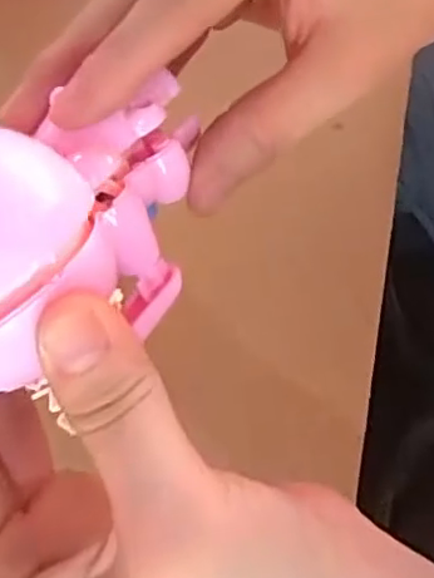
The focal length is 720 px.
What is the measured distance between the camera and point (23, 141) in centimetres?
17.1

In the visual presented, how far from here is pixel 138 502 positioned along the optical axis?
0.15m

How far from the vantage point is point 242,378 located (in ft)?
1.15

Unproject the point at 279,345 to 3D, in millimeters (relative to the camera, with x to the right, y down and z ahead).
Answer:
(30, 25, 353)

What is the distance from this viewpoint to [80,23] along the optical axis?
0.604 feet

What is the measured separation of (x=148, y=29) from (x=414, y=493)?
56.8 centimetres

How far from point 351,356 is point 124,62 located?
8.50 inches

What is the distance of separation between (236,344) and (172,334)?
3.0 cm

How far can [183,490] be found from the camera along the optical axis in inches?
6.10

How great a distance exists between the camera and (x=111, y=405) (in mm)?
161

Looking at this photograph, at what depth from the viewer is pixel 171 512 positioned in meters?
0.15

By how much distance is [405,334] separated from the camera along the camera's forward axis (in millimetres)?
695

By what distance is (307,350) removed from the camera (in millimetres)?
352

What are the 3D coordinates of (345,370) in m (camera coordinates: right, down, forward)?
(0.061, 0.036, 0.347)

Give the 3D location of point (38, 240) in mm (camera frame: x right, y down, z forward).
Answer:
(-38, -11, 162)
